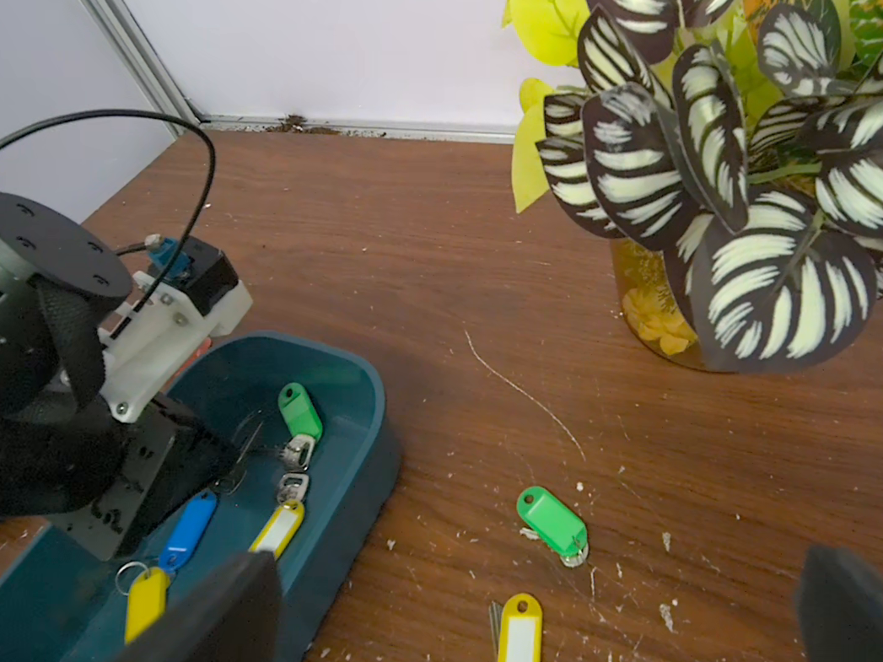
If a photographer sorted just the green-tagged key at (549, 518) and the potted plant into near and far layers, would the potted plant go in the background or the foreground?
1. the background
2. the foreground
2.
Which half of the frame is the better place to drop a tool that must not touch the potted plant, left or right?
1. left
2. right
1.
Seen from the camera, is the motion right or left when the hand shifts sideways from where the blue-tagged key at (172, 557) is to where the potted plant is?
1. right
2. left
1.
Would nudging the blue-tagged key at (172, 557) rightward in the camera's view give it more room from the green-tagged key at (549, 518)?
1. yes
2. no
2.
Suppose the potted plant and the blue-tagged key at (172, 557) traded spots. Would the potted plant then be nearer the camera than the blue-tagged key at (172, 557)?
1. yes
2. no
2.
